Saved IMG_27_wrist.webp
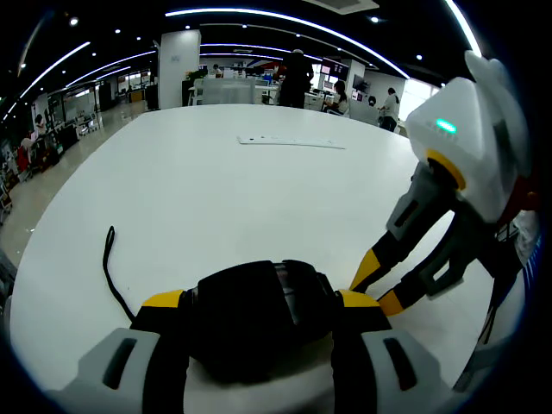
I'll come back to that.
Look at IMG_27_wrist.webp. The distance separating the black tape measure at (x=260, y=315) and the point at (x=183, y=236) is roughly 14.4 cm.
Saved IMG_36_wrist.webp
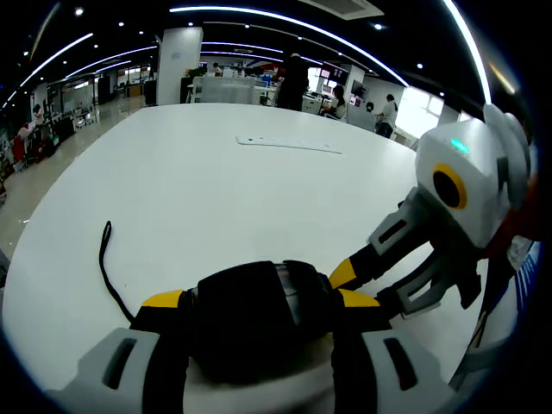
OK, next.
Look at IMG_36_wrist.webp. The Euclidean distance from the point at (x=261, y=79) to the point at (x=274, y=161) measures 534.7 cm.
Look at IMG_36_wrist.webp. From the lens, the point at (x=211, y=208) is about 21.8 cm away.
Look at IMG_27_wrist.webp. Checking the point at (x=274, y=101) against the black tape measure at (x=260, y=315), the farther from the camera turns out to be the point at (x=274, y=101).
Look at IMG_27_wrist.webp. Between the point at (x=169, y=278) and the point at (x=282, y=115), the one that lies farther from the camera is the point at (x=282, y=115).
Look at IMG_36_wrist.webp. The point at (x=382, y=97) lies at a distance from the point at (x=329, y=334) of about 721.7 cm.
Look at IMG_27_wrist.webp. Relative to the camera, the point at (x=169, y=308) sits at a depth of 7.6 cm.
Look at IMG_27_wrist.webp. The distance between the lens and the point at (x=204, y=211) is 21.6 cm.
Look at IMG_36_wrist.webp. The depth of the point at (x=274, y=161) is 35.0 cm.
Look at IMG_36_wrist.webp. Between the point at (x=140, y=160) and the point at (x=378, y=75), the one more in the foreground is the point at (x=140, y=160).
